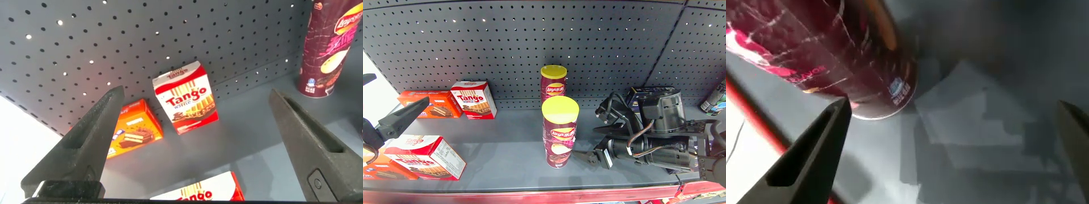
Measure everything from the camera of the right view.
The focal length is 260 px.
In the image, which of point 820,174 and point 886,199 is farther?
point 886,199

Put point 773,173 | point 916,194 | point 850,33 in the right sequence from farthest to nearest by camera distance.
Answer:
point 916,194 > point 850,33 > point 773,173

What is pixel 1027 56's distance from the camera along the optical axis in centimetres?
21.4

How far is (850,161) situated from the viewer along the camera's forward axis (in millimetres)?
210

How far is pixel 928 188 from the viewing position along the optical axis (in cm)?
19.8

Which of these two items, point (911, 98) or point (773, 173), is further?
point (911, 98)

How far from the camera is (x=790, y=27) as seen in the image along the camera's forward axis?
0.303 feet

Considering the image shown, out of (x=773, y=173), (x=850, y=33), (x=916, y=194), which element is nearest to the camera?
(x=773, y=173)

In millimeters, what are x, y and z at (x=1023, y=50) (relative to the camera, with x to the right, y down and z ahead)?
(99, -44, 215)

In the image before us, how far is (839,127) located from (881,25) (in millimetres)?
58

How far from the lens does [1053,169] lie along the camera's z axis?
18.9 centimetres

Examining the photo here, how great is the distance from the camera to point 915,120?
0.212m

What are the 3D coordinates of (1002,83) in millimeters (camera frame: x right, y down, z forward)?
(79, -16, 211)

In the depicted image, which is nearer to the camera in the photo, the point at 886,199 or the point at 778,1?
the point at 778,1

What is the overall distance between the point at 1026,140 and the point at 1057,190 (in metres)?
0.045

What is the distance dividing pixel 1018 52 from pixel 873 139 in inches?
5.57

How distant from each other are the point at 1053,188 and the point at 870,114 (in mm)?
151

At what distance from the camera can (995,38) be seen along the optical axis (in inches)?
8.70

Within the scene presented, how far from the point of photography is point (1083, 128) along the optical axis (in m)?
0.093

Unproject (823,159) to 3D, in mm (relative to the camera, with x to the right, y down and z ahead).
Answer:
(-30, 21, 96)

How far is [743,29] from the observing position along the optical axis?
0.087 metres

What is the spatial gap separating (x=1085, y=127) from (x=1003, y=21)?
15.4 cm

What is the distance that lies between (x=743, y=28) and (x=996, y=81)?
0.581 ft
